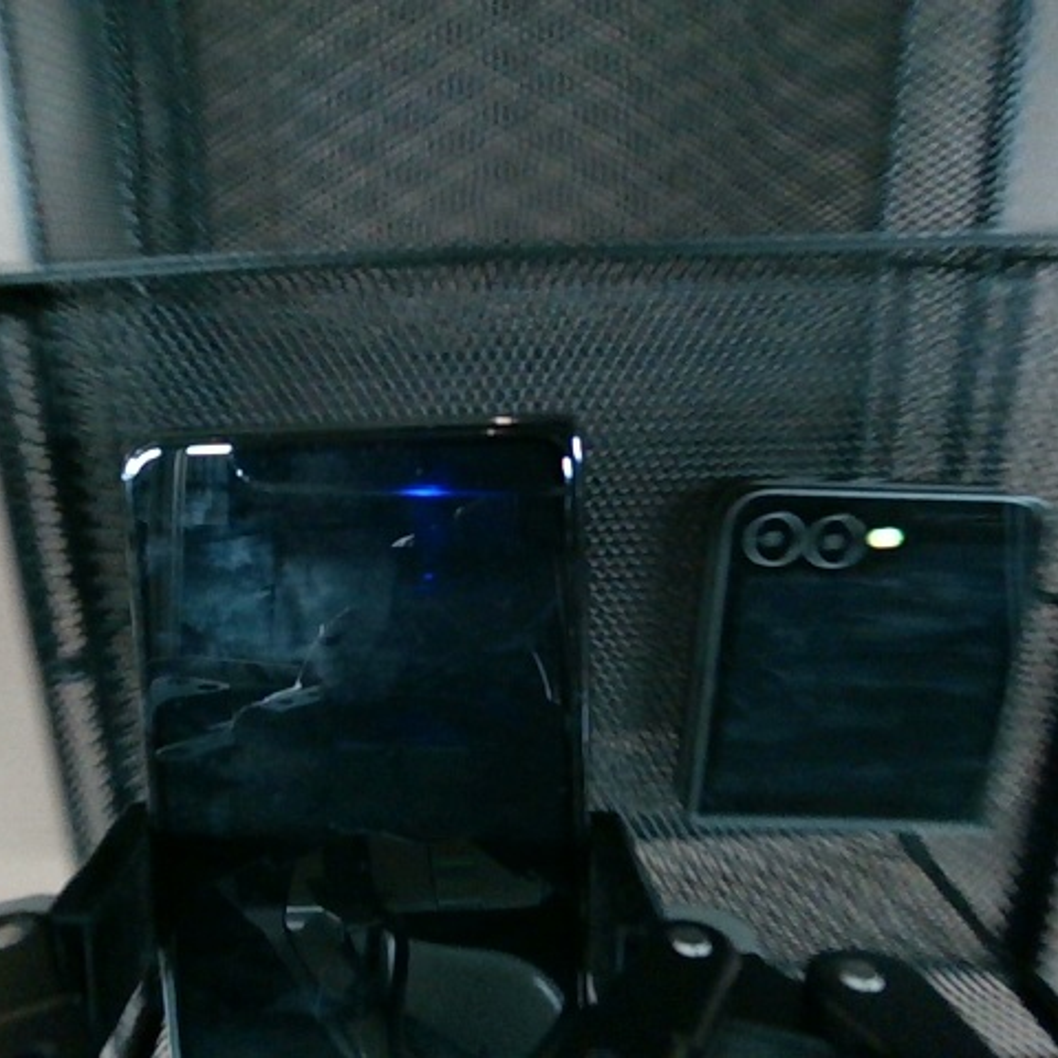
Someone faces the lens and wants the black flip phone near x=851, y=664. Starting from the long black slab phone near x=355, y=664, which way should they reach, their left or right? Left
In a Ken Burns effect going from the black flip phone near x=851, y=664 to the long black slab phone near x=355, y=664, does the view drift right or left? Left
